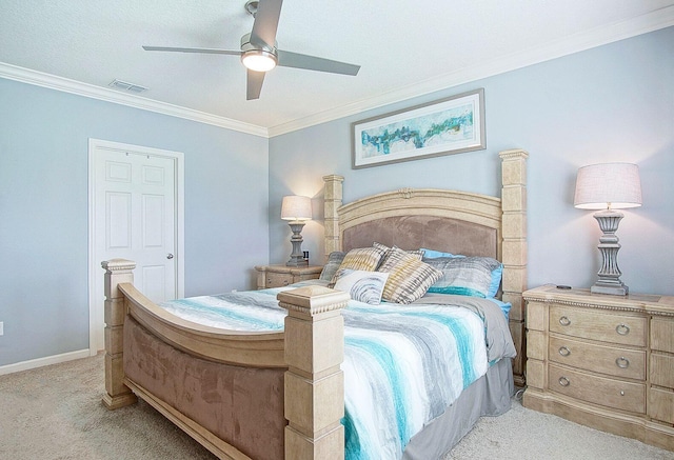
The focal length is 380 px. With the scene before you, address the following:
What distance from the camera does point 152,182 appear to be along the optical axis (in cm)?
410

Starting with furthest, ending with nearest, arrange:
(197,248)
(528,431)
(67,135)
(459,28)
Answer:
(197,248) → (67,135) → (459,28) → (528,431)

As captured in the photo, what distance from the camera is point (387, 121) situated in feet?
12.3

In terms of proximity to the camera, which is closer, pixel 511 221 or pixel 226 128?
pixel 511 221

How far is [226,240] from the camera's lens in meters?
4.69

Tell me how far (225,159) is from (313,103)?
1.37 m

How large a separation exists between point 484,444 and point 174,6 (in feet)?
10.0

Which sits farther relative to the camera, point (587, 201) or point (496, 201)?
point (496, 201)

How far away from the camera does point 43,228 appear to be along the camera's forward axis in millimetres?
3365

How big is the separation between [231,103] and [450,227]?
260 cm

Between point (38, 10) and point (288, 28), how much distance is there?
1.51 m

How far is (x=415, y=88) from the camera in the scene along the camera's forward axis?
3.52 meters

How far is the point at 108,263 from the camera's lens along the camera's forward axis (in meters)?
2.45

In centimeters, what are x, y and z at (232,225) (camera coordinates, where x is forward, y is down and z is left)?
(474, -5, 129)

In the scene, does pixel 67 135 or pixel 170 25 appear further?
pixel 67 135

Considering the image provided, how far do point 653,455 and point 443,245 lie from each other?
70.2 inches

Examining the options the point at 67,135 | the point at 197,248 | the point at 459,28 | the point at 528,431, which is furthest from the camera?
the point at 197,248

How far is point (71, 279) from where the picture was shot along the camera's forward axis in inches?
138

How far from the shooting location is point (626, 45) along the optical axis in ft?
8.23

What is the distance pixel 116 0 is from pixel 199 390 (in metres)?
2.24

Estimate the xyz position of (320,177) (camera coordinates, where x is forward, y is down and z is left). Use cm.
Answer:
(445, -61, 19)

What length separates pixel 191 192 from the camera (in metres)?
4.38

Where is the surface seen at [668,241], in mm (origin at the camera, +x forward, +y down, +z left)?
(2355, 71, -2032)
